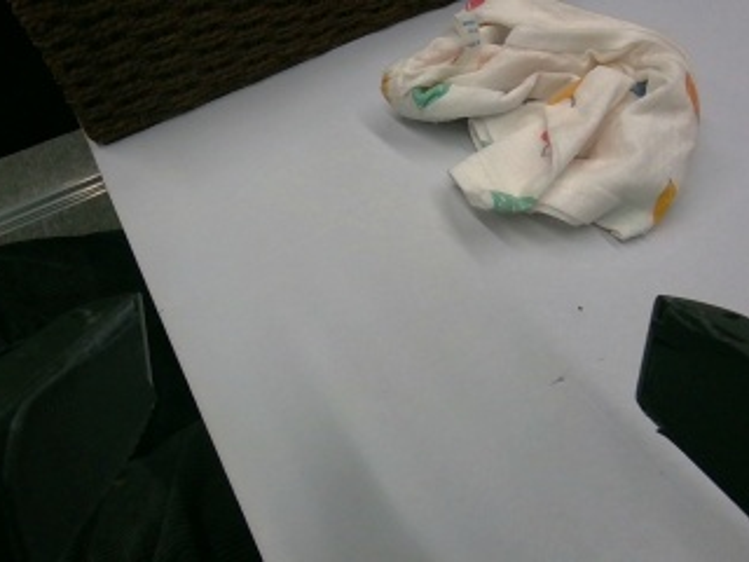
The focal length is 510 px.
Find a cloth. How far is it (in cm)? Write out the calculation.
Location: (569, 85)
Edges: (385, 75), (694, 143)
Apparent size = √((694 − 385)² + (143 − 75)²) = 316 px
Actual size ≈ 15.1 cm
Distance = focal length × actual size / apparent size = 510 × 15.1 / 316 = 24.4 cm
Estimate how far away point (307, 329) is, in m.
0.21
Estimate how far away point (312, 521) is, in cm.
16.5
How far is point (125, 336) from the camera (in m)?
0.08
